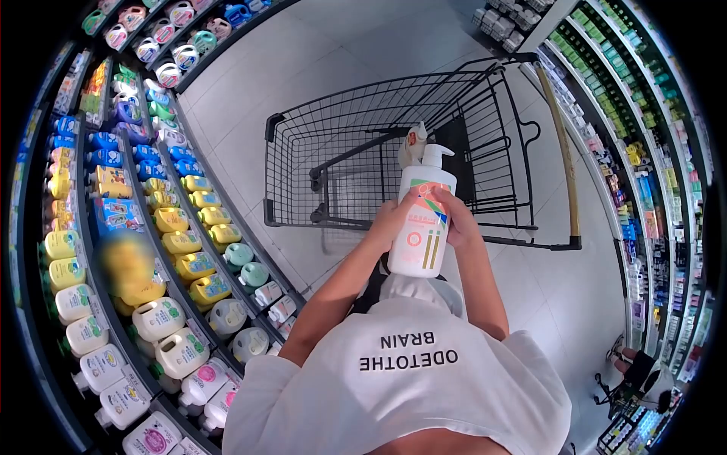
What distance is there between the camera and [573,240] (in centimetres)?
36.5

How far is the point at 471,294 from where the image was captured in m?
0.368

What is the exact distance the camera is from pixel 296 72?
133.0 centimetres

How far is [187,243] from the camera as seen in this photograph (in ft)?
2.579

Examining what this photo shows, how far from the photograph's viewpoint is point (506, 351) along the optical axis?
0.671 feet

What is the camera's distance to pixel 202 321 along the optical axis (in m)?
0.605

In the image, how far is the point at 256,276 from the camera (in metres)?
1.098

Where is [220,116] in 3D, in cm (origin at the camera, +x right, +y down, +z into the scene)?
(-115.1, -94.8, 138.2)

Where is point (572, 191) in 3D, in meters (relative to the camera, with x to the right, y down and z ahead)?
(0.463, -0.102, 0.361)

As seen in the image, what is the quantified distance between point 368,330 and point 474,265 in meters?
0.229

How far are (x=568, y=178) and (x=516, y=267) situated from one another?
3.944 ft

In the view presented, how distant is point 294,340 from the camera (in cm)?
34.0

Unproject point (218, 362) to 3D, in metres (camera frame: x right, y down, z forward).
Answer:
(-0.483, 0.412, 0.563)

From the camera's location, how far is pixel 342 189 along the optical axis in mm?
894

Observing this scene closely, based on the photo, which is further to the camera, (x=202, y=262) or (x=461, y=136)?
(x=202, y=262)

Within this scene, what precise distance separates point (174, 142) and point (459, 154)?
1.645 m

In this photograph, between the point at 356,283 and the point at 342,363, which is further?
the point at 356,283

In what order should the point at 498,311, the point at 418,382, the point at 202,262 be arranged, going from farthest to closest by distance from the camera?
1. the point at 202,262
2. the point at 498,311
3. the point at 418,382

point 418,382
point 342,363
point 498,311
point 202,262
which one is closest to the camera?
point 418,382

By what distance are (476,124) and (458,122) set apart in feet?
0.266

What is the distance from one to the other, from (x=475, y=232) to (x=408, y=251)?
0.399ft

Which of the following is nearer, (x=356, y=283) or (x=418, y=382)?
(x=418, y=382)

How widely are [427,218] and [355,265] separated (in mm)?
145
